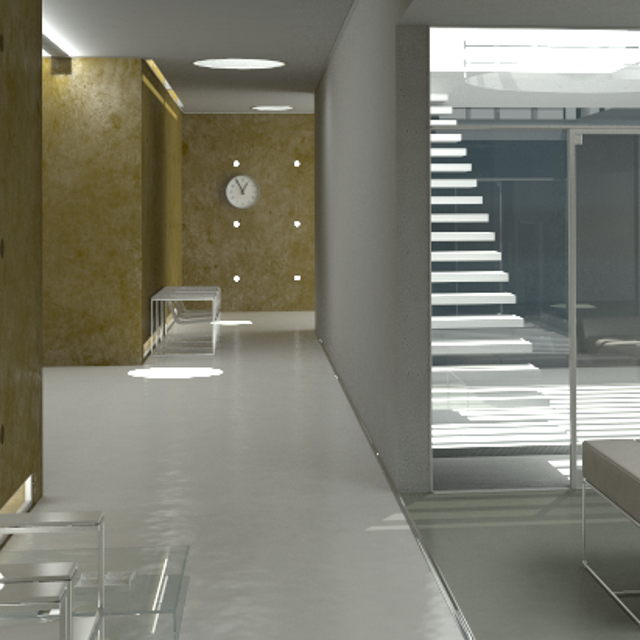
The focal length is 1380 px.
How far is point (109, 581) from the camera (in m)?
4.848
